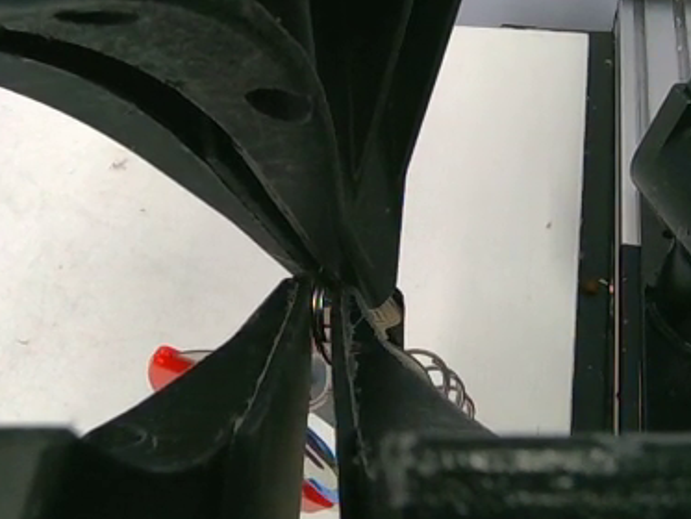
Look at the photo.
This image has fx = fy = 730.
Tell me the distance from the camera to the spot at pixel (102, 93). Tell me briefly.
Its depth is about 9.5 cm.
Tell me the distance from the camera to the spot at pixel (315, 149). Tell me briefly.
Its depth is about 10.7 cm.
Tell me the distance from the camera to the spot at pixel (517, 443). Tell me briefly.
Its depth is about 3.4 cm.
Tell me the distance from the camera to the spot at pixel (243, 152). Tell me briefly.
Its depth is about 10.6 cm.
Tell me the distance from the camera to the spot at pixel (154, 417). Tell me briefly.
Its depth is about 8.2 cm.
